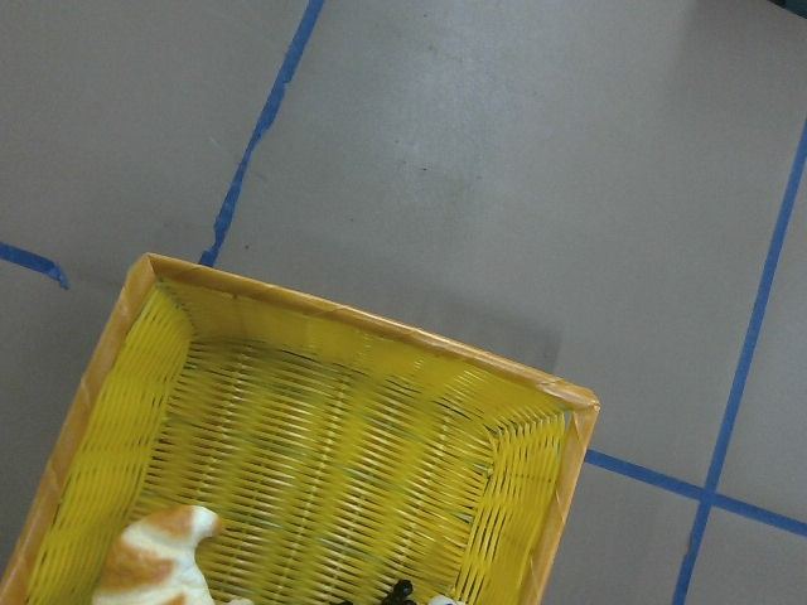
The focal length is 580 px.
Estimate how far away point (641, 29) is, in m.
0.462
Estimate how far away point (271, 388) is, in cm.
38.1
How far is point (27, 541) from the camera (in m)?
0.296
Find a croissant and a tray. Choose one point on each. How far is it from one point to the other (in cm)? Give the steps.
Croissant: pixel (158, 566), depth ≈ 32.6 cm
Tray: pixel (365, 320), depth ≈ 33.6 cm
Offset across the image ≈ 17.9 cm
Depth offset = 33.6 - 32.6 = 1.0 cm
Distance = √(offset across the image² + depth offset²) = √(17.9² + 1.0²) = 17.9 cm
